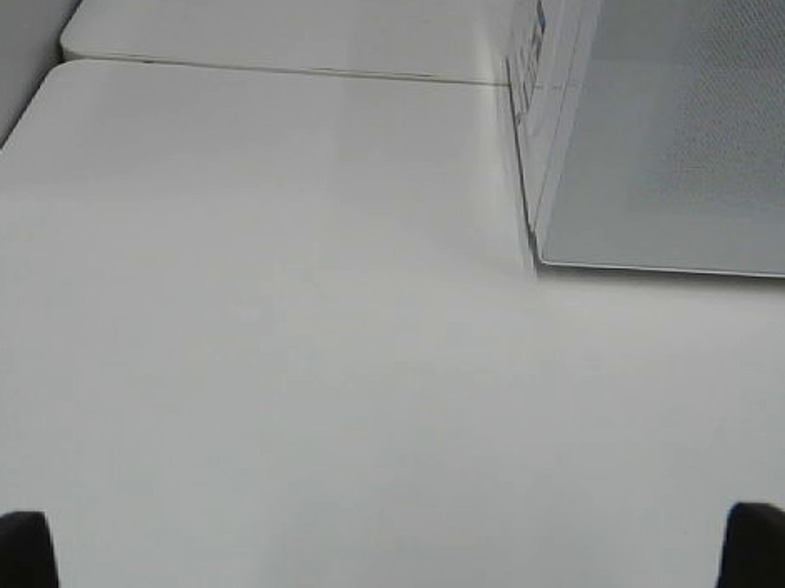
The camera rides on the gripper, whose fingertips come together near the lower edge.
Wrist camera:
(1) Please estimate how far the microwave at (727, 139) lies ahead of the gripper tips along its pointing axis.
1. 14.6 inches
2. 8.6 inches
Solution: 1
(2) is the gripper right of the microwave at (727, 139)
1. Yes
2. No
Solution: 2
